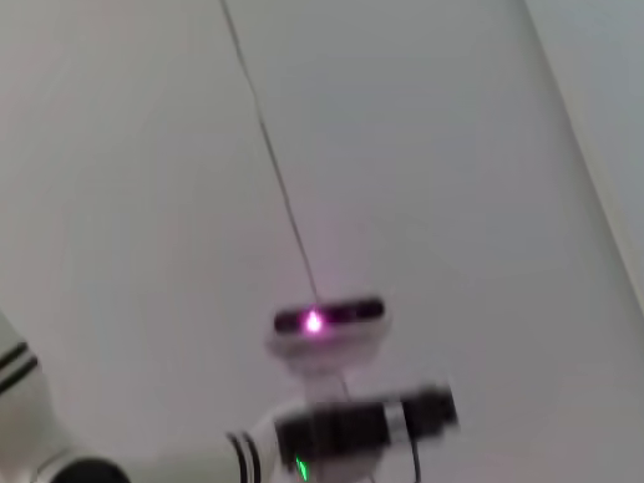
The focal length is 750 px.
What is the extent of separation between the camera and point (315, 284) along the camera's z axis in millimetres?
919

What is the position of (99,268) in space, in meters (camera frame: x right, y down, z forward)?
(-0.261, 0.032, 0.887)

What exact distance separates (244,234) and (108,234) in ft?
0.522

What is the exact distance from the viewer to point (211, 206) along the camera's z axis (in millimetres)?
918

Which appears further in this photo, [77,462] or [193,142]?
[193,142]

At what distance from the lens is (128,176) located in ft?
2.987

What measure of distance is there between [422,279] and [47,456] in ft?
1.797

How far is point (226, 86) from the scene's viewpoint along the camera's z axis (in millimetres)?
945

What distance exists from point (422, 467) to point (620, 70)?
0.522m

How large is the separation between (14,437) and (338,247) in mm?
509

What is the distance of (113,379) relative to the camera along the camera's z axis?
86.5cm

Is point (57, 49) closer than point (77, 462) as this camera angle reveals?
No

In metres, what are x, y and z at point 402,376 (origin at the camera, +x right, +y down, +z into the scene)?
(0.099, 0.165, 0.913)

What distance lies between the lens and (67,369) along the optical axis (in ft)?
2.822

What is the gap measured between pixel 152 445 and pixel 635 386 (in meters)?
0.595

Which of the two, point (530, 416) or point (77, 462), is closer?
point (77, 462)

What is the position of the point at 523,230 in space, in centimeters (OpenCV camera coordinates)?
(25.8, -1.3, 96.6)

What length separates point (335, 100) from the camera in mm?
962

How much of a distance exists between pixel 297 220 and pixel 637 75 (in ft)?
1.397

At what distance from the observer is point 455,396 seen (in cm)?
91.4

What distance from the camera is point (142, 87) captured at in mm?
931
